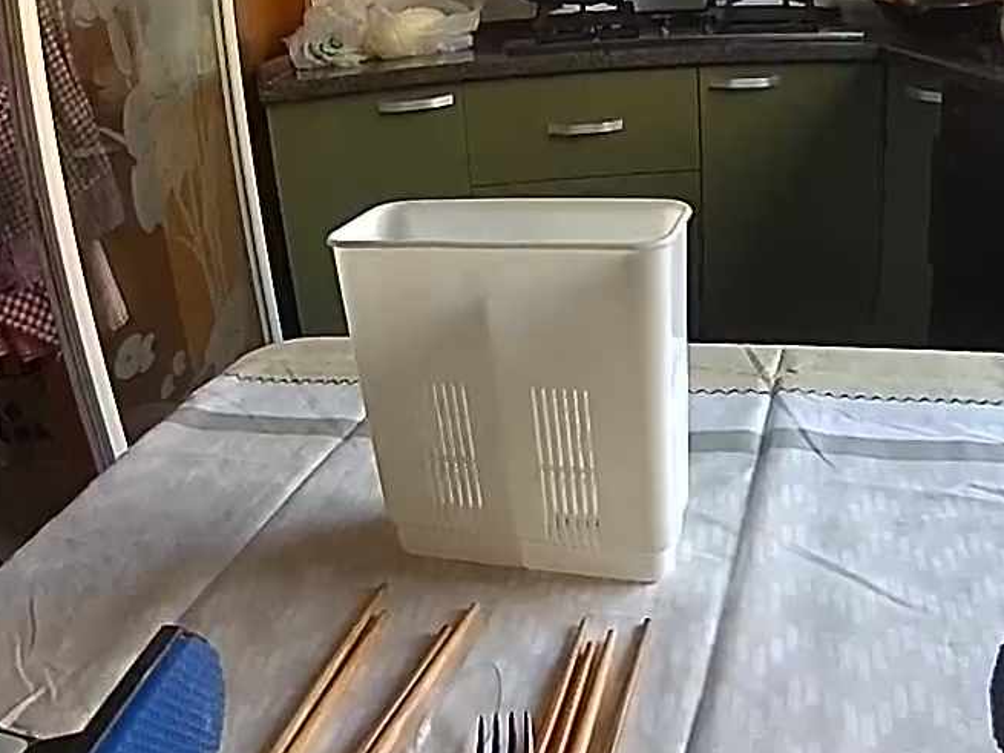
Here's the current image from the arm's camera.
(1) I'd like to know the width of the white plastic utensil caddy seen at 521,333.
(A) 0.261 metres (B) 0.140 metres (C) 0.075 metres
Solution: B
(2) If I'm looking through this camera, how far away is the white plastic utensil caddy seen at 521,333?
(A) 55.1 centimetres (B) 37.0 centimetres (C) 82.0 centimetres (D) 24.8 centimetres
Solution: B
